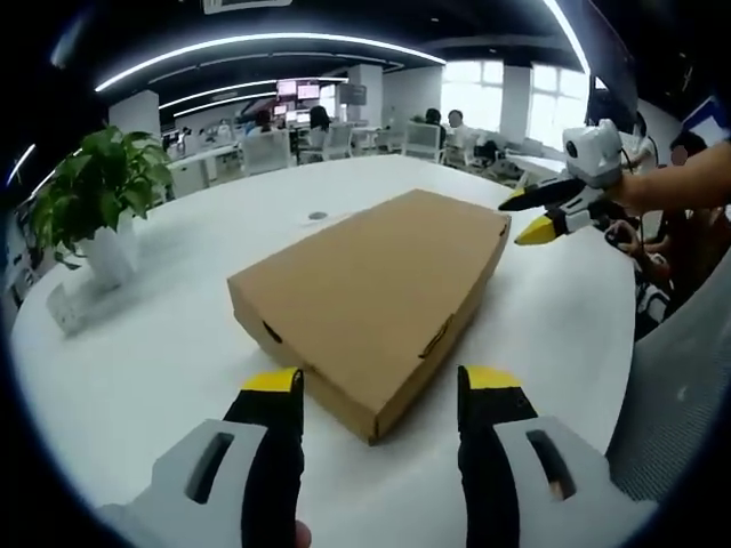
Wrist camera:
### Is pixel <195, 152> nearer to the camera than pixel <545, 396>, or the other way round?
pixel <545, 396>

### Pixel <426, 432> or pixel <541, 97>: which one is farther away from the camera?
pixel <541, 97>

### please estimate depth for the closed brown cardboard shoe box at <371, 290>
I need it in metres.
0.17

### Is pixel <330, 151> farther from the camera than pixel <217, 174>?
Nope.

